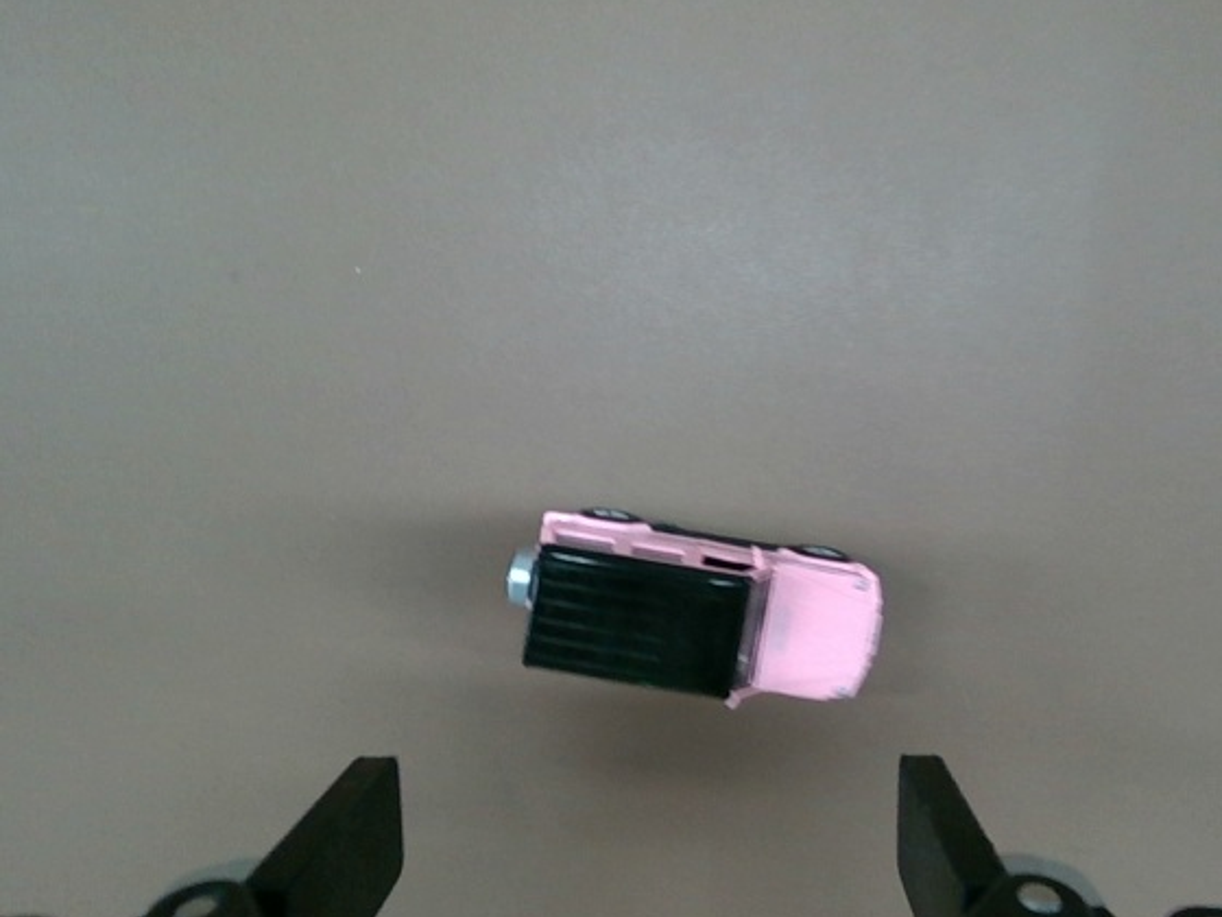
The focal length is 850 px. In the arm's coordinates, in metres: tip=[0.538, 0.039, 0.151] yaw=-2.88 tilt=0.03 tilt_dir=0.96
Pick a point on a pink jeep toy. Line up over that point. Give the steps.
Pink jeep toy: pixel (638, 603)
Where the gripper would land: (681, 604)
Offset right in the picture: about -0.014 m
Offset up in the picture: about 0.001 m
Picture right, in the arm's axes = (cos(yaw), sin(yaw)) = (cos(-2.88), sin(-2.88)) = (-0.966, -0.259)
Picture up, in the arm's axes = (-sin(yaw), cos(yaw)) = (0.259, -0.966)
Move = offset right * picture right + offset up * picture up = -0.014 * (-0.966, -0.259) + 0.001 * (0.259, -0.966) = (0.014, 0.003) m
Goal = tip + move = (0.538, 0.039) + (0.014, 0.003) = (0.552, 0.042) m
Length of the move = sqrt(0.014^2 + 0.003^2) = 0.014 m
Lined up to begin with (within 0.02 m)? 0.014 < 0.02, so yes
